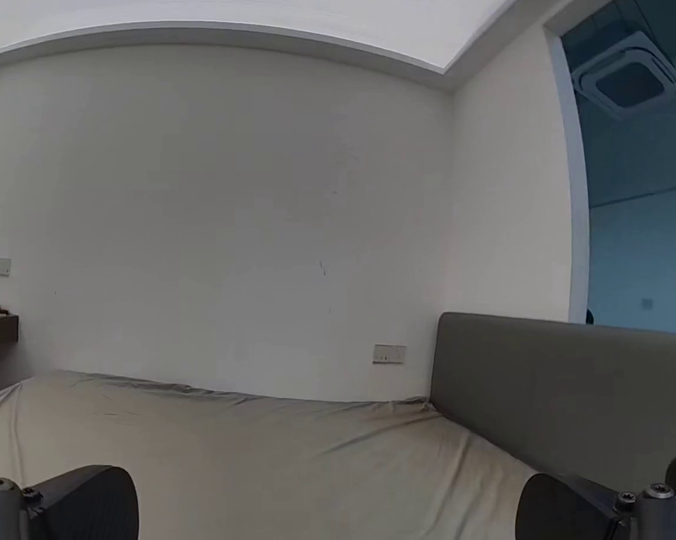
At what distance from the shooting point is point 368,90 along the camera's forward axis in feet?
5.82

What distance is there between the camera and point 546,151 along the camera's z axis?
3.685 ft

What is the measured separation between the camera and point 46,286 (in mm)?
1298

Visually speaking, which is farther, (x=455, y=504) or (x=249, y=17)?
(x=249, y=17)

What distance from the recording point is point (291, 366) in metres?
1.55

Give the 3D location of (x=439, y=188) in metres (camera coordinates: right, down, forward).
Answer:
(0.568, -0.464, 1.814)

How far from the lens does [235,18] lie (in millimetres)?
1538

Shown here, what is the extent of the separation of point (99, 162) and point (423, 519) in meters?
2.01

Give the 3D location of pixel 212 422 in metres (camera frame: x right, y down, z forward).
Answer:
(-0.465, 0.554, 1.092)

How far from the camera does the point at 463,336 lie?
145.1cm

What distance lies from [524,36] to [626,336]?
55.67 inches

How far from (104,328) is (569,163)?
6.924 feet

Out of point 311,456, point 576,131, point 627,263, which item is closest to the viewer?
point 311,456

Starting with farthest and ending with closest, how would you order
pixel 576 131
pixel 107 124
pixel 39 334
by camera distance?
pixel 107 124
pixel 39 334
pixel 576 131

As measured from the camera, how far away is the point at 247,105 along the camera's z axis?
1.61 meters

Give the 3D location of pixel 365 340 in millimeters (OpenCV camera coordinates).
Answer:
(140, 351, 1649)

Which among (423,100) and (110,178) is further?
(423,100)

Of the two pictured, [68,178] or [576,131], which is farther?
[68,178]

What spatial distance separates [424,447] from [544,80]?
61.59 inches

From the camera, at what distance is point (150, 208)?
1.46 meters

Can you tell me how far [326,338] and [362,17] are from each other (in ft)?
6.07

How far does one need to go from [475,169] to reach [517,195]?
0.39 m

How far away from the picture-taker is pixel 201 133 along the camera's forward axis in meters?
1.54
